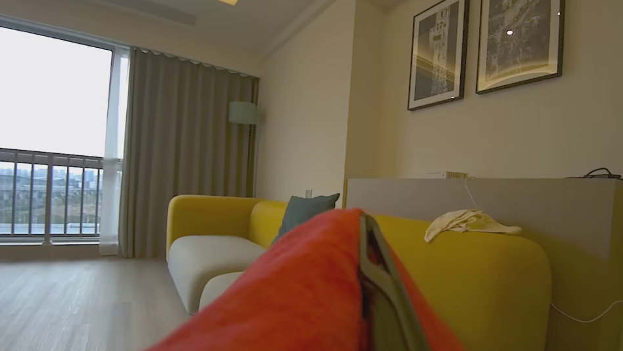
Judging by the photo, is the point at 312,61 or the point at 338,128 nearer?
the point at 338,128

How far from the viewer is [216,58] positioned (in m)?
3.558

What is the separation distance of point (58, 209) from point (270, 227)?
2.198m

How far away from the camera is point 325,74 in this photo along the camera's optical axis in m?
2.518

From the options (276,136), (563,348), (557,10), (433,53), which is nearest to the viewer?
(563,348)

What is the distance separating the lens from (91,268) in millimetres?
2876

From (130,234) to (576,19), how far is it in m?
3.703

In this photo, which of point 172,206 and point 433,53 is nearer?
point 433,53

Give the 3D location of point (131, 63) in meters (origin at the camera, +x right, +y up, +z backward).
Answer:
(-1.714, 1.072, -3.312)

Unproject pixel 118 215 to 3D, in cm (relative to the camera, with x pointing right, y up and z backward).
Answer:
(-182.5, -38.1, -332.8)

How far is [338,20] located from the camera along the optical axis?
2.419 meters

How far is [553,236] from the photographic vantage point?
972 millimetres

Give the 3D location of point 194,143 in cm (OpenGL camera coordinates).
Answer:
(-121.1, 33.3, -358.4)

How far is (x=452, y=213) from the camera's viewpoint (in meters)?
1.204

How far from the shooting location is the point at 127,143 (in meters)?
3.307

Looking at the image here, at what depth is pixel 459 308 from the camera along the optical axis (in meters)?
0.954

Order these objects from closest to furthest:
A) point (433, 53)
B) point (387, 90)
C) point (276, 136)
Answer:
point (433, 53) → point (387, 90) → point (276, 136)

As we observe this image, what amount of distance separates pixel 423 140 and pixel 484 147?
16.60 inches

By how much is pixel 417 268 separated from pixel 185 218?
2127 millimetres

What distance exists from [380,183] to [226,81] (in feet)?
8.464

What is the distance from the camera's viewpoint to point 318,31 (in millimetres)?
2678

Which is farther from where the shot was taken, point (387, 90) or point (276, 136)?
point (276, 136)

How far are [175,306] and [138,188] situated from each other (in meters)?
1.652
